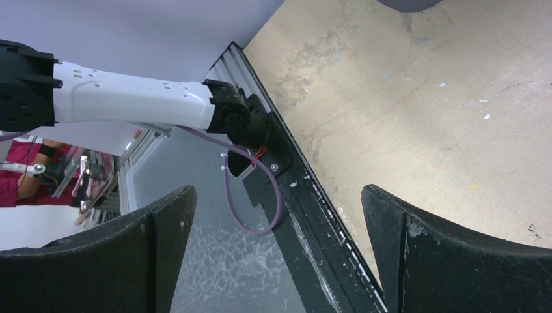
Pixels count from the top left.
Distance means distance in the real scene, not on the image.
distance between the spot at column 473, row 37 and the spot at column 35, row 115 - 54.3 cm
distance between the spot at column 252, row 153 and the spot at column 116, row 18 - 39.8 cm
distance between the spot at column 34, row 75 and the spot at column 523, row 225 - 54.3 cm
d_depth(the spot at column 473, row 37, the spot at column 34, row 75) - 7.3 cm
